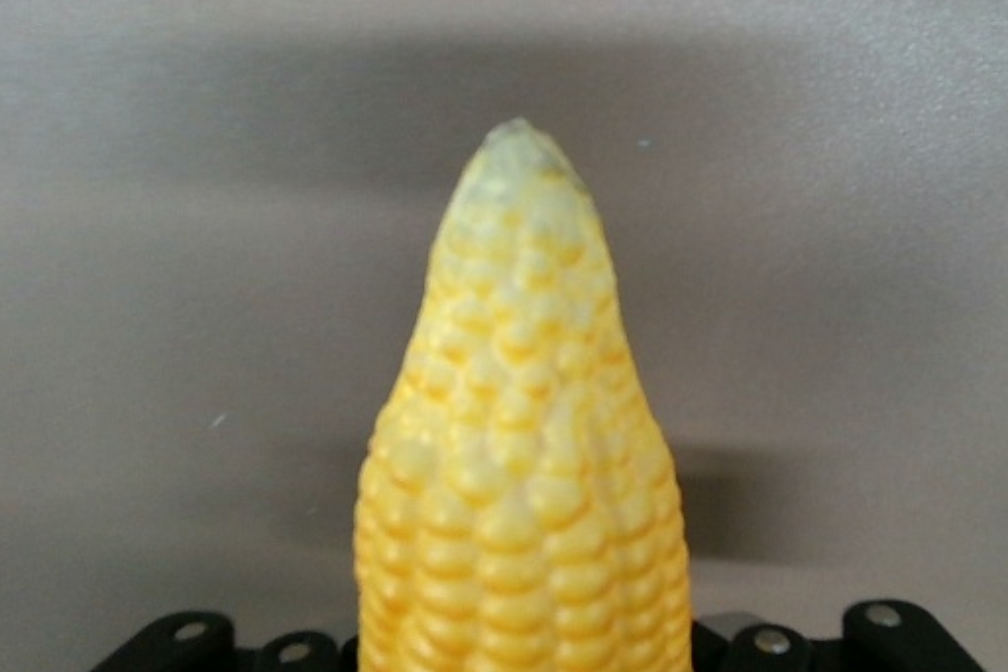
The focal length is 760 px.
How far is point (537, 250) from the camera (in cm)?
9.4
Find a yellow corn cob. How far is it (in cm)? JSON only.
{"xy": [521, 531], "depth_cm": 8.9}
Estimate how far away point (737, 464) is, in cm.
17.3
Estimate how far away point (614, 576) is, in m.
0.093
